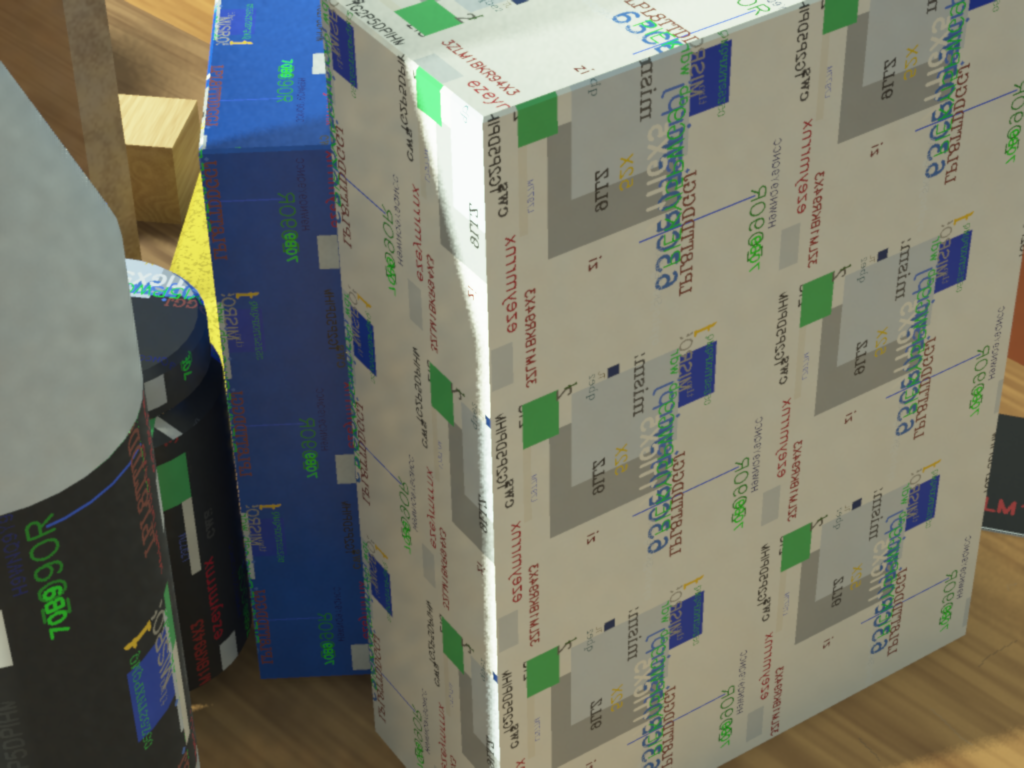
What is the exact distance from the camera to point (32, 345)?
0.426 m

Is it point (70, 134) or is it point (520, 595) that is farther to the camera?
point (70, 134)

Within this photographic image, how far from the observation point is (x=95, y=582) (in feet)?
1.534

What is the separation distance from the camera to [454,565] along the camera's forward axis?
0.513m

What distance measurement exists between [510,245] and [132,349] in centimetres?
8.0

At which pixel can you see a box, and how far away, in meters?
(284, 334), 0.540 meters

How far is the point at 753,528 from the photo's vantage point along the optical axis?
54.2 centimetres

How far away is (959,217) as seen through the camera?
0.524m

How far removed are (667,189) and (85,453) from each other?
0.420 feet

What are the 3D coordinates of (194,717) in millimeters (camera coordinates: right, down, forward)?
(-84, 89, 605)

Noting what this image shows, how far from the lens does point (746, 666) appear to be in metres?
0.571

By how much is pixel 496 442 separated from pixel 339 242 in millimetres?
63

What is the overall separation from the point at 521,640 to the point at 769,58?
5.64 inches

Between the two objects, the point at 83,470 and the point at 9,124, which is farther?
the point at 83,470

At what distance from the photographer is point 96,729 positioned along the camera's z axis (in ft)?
1.603

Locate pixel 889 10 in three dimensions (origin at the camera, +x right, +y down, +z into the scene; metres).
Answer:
(0.078, -0.077, 0.473)

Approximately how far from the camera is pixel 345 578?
0.590 m

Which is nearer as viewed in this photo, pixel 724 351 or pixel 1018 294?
pixel 724 351
